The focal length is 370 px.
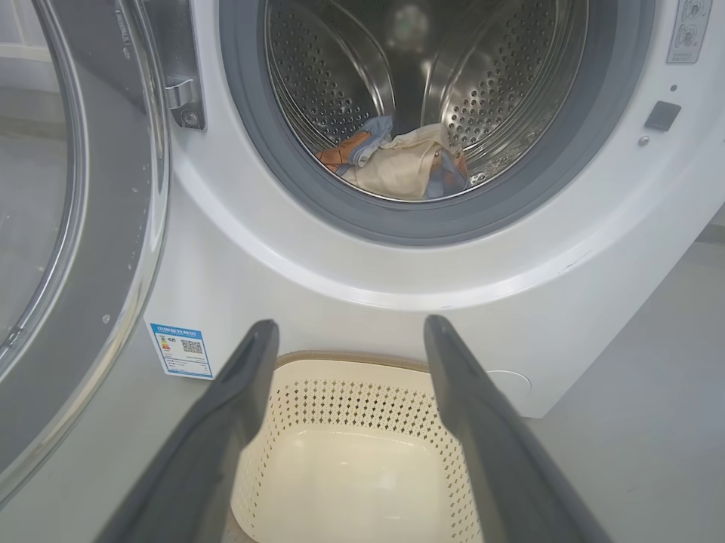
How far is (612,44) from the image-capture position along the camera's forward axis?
0.839 ft

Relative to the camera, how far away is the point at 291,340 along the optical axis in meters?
0.456

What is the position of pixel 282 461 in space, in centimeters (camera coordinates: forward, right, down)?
(47.2, -10.2, 24.4)

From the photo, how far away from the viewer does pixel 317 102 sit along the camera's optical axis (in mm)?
578

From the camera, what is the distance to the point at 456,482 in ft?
1.489

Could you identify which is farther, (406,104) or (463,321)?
(406,104)

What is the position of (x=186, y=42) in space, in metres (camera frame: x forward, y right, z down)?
(0.260, -0.128, -0.167)

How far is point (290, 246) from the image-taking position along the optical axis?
384mm

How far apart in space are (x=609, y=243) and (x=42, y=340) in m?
0.436

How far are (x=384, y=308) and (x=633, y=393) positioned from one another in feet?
1.680

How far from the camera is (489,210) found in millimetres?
349

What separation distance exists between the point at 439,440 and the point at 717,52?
1.585 feet

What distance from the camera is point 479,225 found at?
0.361 m

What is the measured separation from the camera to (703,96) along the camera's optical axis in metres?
0.270

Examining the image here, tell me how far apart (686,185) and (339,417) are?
0.458 meters

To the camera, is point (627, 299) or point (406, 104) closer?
point (627, 299)

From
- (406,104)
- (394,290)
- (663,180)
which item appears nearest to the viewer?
(663,180)
